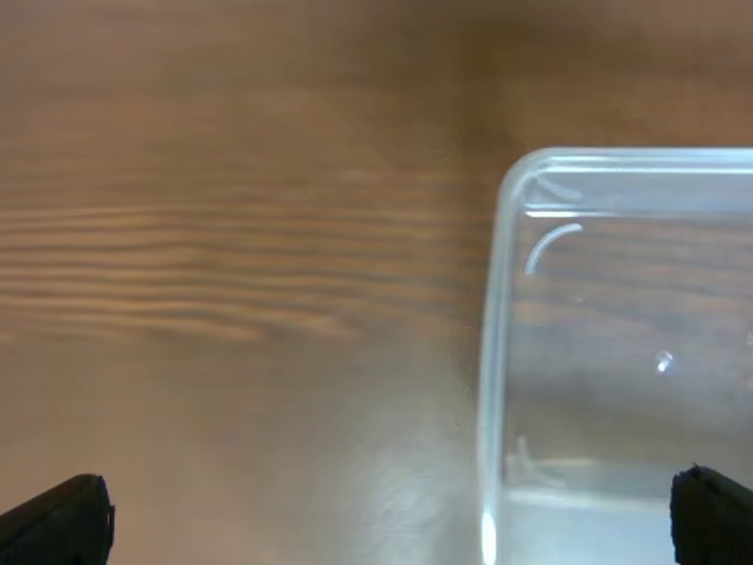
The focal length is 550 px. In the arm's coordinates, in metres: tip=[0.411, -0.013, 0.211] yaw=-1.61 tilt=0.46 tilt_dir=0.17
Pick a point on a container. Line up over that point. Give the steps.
Container: at (711, 337)
Where the gripper would land: (443, 359)
Error right in the picture ≈ 0.148 m
Error up in the picture ≈ 0.016 m
Picture right, in the arm's axes = (cos(yaw), sin(yaw)) = (cos(-1.61), sin(-1.61)) = (-0.039, -0.999)
Picture up, in the arm's axes = (-sin(yaw), cos(yaw)) = (0.999, -0.039)
Move = error right × picture right + error up × picture up = 0.148 × (-0.039, -0.999) + 0.016 × (0.999, -0.039) = (0.010, -0.148) m
Goal = tip + move = (0.411, -0.013) + (0.010, -0.148) = (0.421, -0.161) m
Length of the move = √(0.010² + (-0.148)²) = 0.148 m
Lined up before the move (within 0.02 m)? 0.148 ≥ 0.02, so no
